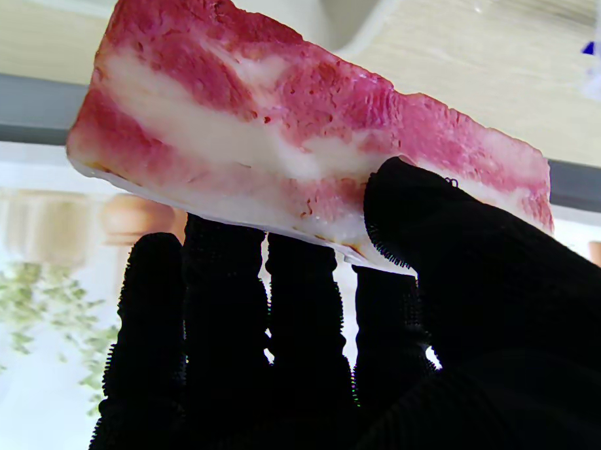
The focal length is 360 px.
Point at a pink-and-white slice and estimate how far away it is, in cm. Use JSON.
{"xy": [258, 121], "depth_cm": 9.1}
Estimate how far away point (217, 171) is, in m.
0.090
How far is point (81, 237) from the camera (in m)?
0.382
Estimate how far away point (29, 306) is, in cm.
35.7
